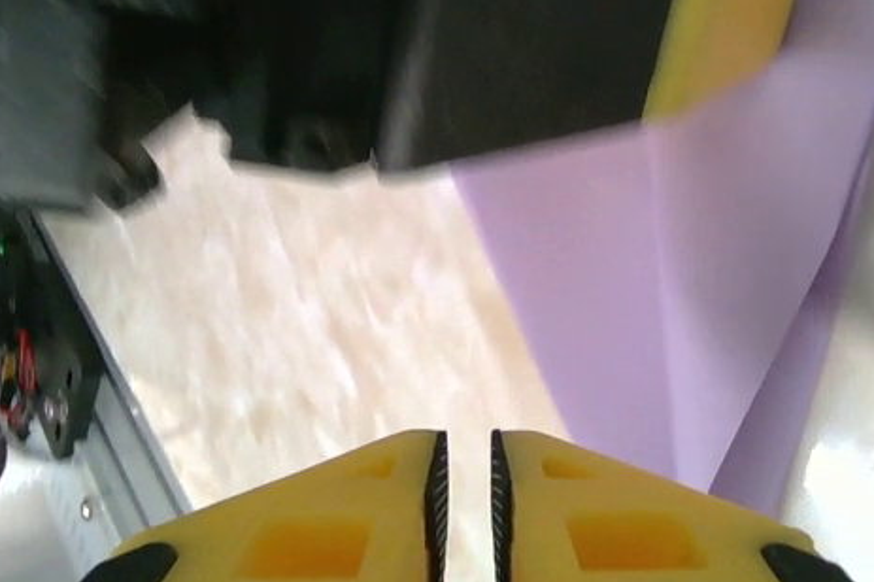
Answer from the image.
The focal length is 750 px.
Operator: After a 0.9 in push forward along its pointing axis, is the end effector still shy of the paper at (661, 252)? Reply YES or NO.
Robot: YES.
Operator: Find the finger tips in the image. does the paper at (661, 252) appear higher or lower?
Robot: Higher.
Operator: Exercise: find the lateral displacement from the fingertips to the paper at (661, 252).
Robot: 0.037 m to the right.
